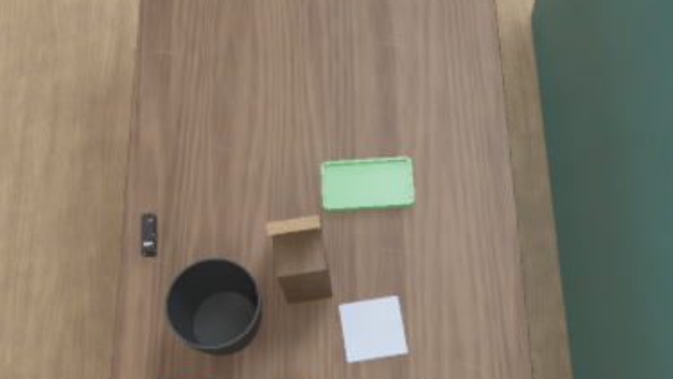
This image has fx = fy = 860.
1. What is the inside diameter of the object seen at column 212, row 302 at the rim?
12 centimetres.
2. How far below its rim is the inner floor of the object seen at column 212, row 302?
9 centimetres.
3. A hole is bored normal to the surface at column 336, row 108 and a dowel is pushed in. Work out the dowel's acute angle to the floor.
90°.
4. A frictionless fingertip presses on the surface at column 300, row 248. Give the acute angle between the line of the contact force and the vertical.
0°.
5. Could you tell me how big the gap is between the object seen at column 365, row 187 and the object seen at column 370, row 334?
14 centimetres.
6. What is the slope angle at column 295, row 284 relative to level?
90°.
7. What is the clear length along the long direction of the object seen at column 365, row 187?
13 centimetres.
